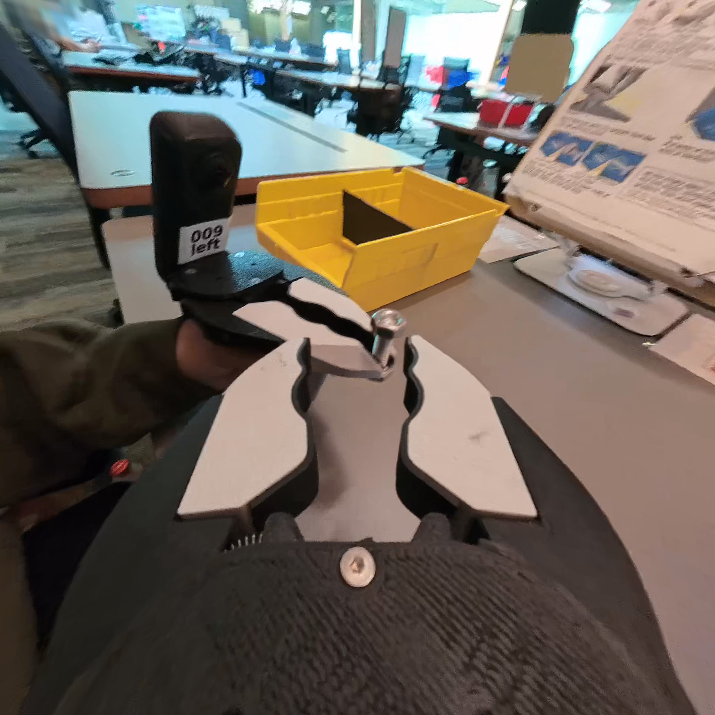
Q: What's the distance to the spot at (489, 118) from the camera position? Answer in millimetres.
A: 1924 mm
Q: Find the distance between the stand at (597, 283) and the camera. Answer in millimetres.
A: 482 mm
Q: The bolt at (382, 345) further away than the spot at (85, 287)?
A: no
Q: Which of the two, the yellow bin at (387, 247) or the spot at (593, 105), is further from the camera?
A: the spot at (593, 105)
Q: Say the depth of the spot at (86, 419). Answer in millimetres.
A: 204 mm
